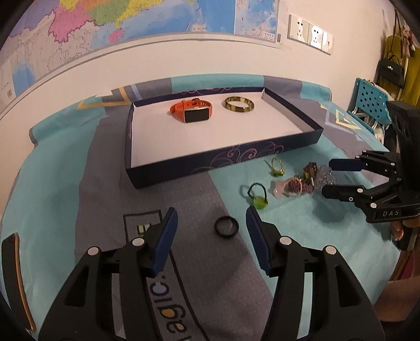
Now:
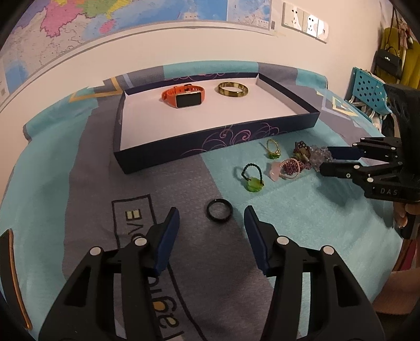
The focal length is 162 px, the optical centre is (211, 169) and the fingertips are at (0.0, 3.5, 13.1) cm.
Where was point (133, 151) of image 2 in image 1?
[144, 167]
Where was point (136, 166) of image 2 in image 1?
[146, 182]
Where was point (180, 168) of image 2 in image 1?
[190, 184]
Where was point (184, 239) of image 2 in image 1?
[192, 253]
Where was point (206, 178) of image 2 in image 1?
[214, 196]
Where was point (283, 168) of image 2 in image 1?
[286, 186]
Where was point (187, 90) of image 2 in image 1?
[194, 105]
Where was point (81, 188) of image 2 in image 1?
[91, 201]
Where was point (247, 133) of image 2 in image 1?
[253, 151]
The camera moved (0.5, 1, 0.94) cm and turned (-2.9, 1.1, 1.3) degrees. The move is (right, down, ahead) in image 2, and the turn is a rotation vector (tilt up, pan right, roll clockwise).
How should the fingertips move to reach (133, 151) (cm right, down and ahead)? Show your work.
Match in image 1: (144, 167)
Lens distortion: too large to triangulate
Depth ≈ 13.9 cm
Right of the camera ≈ -7.3 cm
Down from the camera ≈ -1.7 cm
From the fingertips = (right, down, depth) - fingertips = (-7.3, -1.7, 13.9) - (0.0, 3.5, 13.1) = (-7.3, -5.2, 0.8) cm
Would the fingertips close on that exact spot? no
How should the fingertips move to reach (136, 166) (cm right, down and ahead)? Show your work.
Match in image 1: (146, 182)
Lens distortion: small
Corrected for the turn = (146, 182) rotated by (2.9, -1.1, -1.3) degrees = (143, 175)
Shift in y = 175 - 166 = 9 px, too small to triangulate
Depth ≈ 15.3 cm
Right of the camera ≈ -7.7 cm
Down from the camera ≈ -0.2 cm
From the fingertips = (right, down, depth) - fingertips = (-7.7, -0.2, 15.3) - (0.0, 3.5, 13.1) = (-7.7, -3.7, 2.2) cm
Would the fingertips close on that exact spot? no
